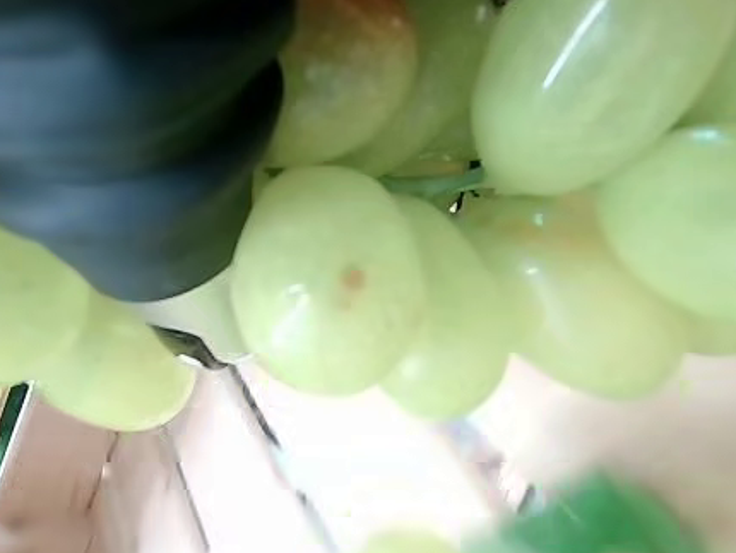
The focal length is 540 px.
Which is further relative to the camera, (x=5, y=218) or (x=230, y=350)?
(x=230, y=350)

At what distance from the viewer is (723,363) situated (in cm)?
14.2

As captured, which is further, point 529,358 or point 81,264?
point 529,358

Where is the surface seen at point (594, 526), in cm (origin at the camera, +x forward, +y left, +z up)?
(14.0, -5.6, -6.2)

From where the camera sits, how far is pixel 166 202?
0.059 m

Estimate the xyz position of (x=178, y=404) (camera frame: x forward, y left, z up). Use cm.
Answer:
(10.6, 3.8, -2.6)

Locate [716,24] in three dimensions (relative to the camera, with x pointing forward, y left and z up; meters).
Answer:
(0.064, -0.039, 0.028)

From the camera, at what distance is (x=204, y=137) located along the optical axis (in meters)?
0.058

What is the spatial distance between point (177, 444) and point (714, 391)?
0.192 meters

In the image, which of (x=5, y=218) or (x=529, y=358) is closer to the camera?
(x=5, y=218)

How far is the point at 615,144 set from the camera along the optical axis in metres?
0.071

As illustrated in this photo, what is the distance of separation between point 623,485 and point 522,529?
2.9 cm

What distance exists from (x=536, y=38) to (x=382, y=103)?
0.067 feet

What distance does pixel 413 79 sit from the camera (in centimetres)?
7.9

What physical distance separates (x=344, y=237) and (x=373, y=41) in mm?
26

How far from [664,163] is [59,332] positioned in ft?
0.300

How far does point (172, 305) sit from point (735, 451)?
0.444 ft

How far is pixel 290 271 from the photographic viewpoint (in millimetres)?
69

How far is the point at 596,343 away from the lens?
0.288 feet

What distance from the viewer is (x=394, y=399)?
0.088 metres

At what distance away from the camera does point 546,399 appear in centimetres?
16.0
